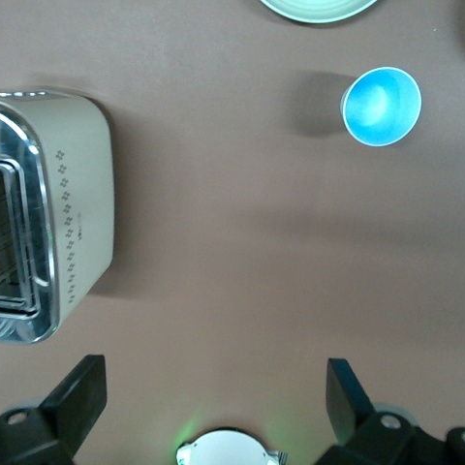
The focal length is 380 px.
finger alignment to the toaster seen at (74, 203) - left: 160mm; up: 76mm
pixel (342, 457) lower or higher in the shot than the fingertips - lower
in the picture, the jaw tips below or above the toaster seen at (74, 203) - below
